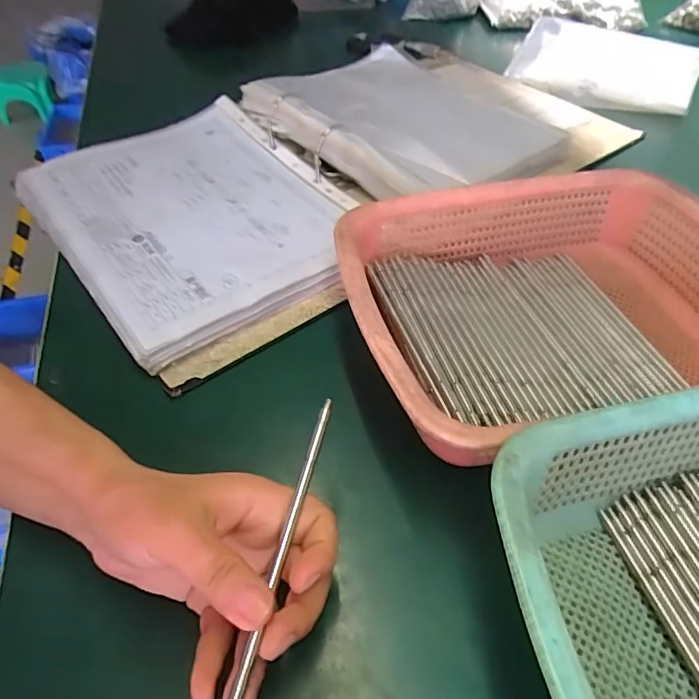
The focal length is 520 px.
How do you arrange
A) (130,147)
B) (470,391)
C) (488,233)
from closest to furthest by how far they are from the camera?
(470,391) → (488,233) → (130,147)

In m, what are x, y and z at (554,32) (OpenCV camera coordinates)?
(0.296, -0.457, 0.719)

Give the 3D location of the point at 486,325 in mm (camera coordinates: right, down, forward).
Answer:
(98, -18, 369)

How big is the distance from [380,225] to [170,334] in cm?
17.2

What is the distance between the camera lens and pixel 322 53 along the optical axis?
0.792 meters

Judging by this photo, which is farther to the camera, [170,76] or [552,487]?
[170,76]

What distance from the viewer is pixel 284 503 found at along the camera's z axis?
25.7 centimetres

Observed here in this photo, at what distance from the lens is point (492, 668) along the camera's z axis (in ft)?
0.851

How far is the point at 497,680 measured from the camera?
10.08 inches

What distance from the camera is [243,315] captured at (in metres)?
0.397

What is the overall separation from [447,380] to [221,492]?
14.7cm

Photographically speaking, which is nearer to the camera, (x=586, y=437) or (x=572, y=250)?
(x=586, y=437)

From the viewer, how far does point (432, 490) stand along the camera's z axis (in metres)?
0.320

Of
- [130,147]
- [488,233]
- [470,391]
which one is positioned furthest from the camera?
[130,147]

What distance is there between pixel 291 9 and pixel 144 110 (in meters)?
0.283

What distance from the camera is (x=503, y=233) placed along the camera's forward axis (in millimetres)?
435

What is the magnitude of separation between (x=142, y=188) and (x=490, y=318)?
33.6cm

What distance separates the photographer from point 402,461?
0.331 metres

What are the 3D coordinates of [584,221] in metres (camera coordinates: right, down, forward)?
(0.206, -0.112, 0.443)

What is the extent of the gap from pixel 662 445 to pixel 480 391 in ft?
0.340

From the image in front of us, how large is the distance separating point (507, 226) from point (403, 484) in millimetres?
237

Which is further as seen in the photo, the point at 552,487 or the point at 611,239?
the point at 611,239

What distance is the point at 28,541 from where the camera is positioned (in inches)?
11.27
